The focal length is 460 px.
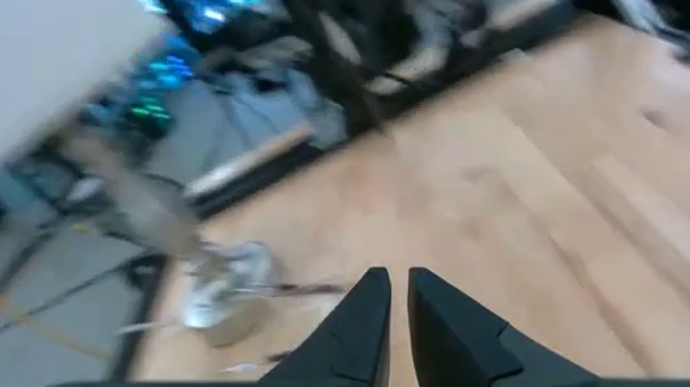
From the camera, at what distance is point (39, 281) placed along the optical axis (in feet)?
12.571

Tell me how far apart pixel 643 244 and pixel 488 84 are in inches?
14.24

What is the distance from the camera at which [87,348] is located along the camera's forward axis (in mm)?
2547

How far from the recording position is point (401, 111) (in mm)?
705

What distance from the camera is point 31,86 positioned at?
0.989ft

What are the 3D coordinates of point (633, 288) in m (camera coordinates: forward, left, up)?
(0.315, -0.204, -0.067)

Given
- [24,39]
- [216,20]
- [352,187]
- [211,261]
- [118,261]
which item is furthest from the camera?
[118,261]

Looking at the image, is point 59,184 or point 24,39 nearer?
point 24,39

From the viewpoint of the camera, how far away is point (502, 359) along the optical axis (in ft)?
0.203

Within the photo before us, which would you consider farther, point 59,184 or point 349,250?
point 59,184

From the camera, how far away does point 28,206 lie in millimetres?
5111

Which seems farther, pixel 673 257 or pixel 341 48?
pixel 673 257

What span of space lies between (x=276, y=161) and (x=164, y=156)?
4.106 metres

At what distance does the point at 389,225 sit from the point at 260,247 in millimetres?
159

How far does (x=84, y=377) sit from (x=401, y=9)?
2.682 meters

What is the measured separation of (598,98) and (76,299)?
352.8 cm

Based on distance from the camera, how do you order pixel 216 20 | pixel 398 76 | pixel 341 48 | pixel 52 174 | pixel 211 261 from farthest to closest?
pixel 52 174
pixel 216 20
pixel 398 76
pixel 211 261
pixel 341 48

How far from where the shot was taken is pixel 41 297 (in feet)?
11.542

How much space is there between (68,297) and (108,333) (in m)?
0.940

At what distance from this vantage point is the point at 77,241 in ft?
13.516

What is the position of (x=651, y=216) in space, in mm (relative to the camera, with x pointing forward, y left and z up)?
(352, -241, -18)

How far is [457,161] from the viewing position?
53.8 cm

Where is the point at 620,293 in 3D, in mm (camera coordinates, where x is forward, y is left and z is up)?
(317, -196, -71)
